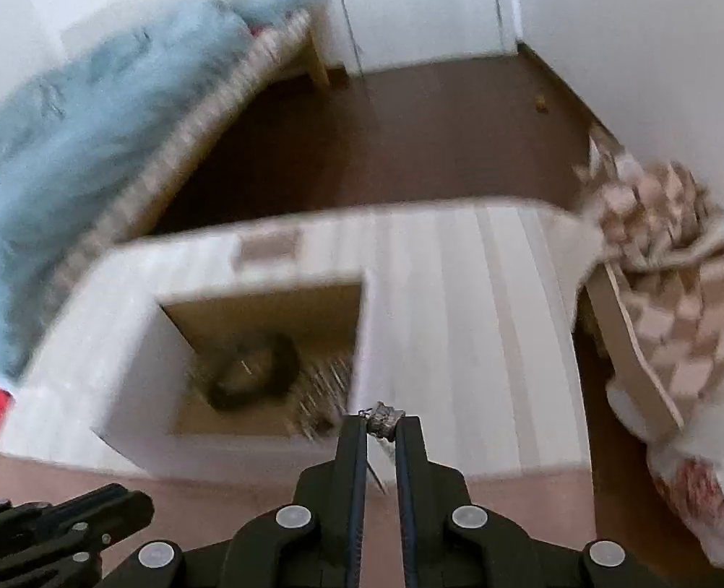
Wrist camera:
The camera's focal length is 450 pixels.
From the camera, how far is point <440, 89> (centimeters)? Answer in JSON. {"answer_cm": 184.7}
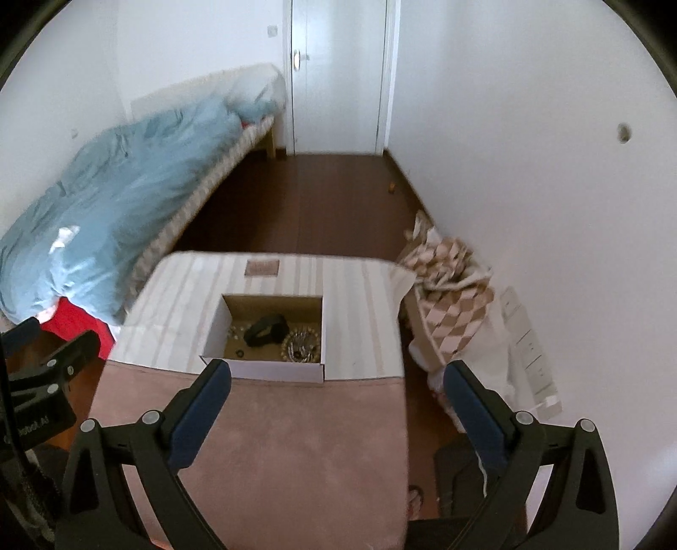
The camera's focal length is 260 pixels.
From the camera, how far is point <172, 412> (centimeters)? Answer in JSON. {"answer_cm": 6.7}
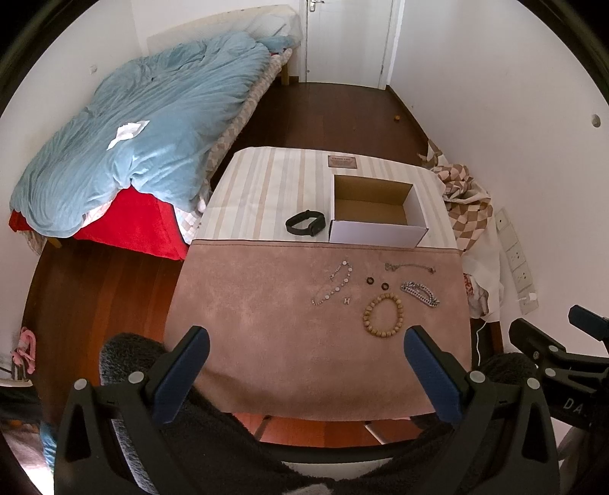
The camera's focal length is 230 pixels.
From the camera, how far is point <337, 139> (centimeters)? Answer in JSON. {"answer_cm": 137.7}
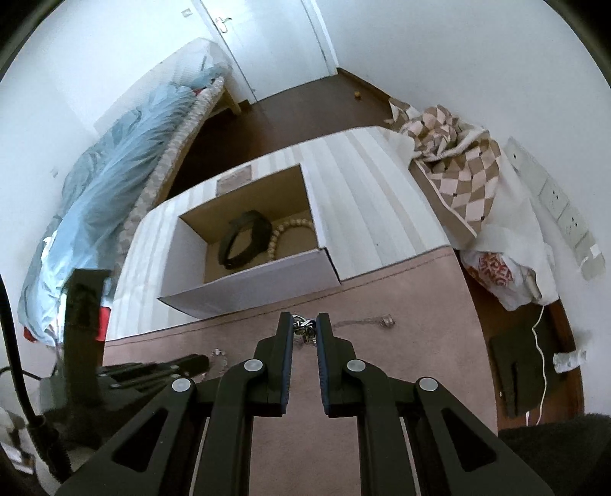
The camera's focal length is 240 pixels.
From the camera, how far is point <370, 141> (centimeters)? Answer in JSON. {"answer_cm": 33.8}
